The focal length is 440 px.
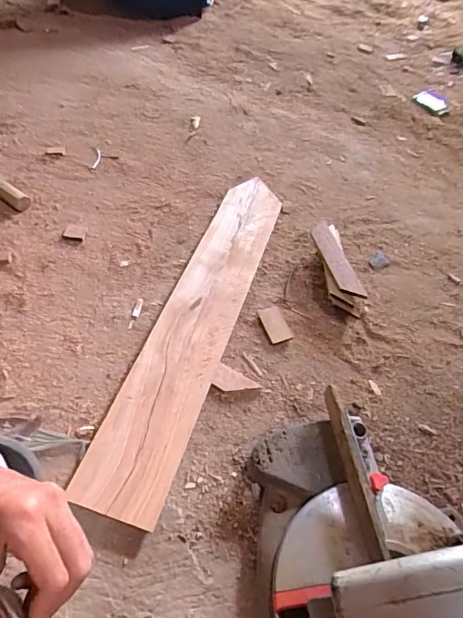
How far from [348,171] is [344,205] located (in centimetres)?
11.4

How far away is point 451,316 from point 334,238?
0.23 meters

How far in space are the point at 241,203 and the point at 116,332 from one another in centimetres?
34.7

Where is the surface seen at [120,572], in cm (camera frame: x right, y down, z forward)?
(-11.9, 28.2, 46.9)

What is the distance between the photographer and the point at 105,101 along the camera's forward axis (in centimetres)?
104.5

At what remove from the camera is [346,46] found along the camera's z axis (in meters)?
1.37

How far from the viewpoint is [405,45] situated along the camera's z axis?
56.47 inches

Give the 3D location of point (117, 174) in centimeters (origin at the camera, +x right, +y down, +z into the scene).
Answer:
(-23.3, -27.5, 89.3)

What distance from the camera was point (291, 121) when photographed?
1061 mm

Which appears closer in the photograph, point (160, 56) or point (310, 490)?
point (310, 490)

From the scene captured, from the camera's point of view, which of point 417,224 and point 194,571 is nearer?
point 194,571

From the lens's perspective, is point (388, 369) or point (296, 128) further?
point (296, 128)

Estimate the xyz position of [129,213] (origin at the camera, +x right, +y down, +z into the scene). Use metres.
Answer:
(-0.192, -0.180, 0.824)

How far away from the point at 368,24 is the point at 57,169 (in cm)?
120.1

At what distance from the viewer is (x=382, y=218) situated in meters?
0.84

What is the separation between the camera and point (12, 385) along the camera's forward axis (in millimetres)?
590

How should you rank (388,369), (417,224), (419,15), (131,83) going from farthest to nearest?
(419,15) > (131,83) > (417,224) > (388,369)

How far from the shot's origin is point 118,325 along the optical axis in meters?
0.67

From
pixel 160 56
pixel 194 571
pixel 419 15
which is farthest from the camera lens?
pixel 419 15

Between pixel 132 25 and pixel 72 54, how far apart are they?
25.3 centimetres

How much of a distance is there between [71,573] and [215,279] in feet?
1.61

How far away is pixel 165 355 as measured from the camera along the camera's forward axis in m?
0.62

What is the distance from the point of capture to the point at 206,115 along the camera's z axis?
3.446ft
